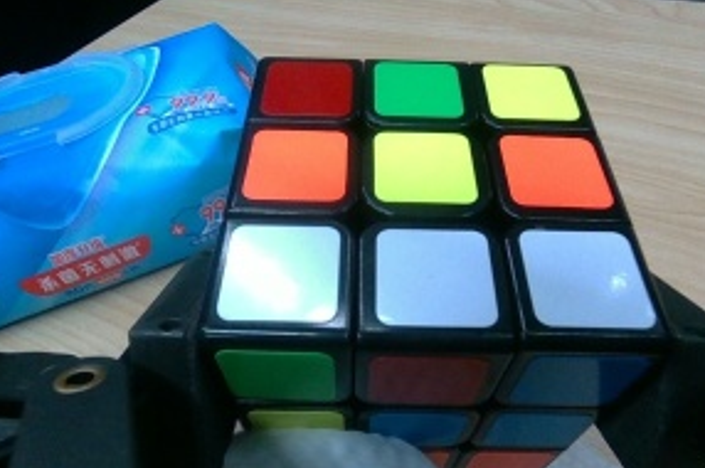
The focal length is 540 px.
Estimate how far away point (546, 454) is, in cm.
9.7
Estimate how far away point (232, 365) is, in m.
0.072
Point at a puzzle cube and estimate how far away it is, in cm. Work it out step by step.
Position in the image: (432, 279)
Opposite edges: (217, 260), (648, 273)
Apparent span = √((648 - 217)² + (273 - 260)²) = 431 px
Real span ≈ 5.9 cm
Distance from the camera = focal length × real span / apparent span = 540 × 5.9 / 431 = 7.4 cm
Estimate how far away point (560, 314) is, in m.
0.069
